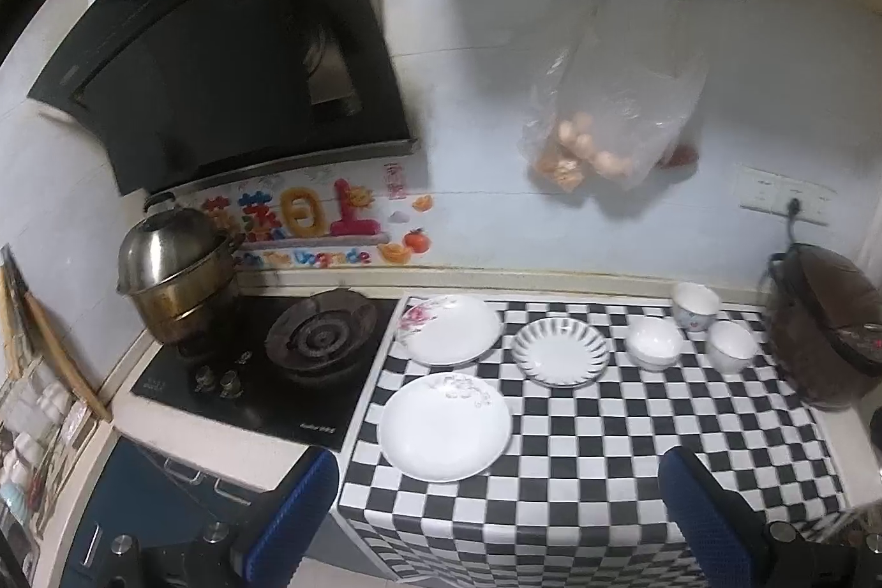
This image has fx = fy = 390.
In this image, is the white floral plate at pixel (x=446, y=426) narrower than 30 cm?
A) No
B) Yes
B)
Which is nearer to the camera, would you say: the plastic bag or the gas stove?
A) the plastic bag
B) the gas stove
A)
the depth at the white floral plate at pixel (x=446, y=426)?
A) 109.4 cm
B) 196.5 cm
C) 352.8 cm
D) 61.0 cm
D)
